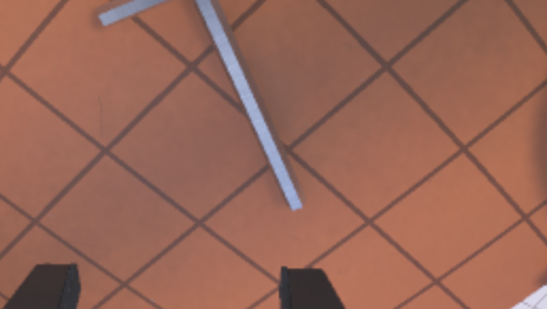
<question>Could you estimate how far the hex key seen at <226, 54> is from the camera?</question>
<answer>about 17.7 cm</answer>
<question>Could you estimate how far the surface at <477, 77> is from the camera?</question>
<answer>about 19.0 cm</answer>
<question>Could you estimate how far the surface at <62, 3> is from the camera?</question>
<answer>about 17.3 cm</answer>
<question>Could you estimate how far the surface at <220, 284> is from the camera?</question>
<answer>about 22.8 cm</answer>
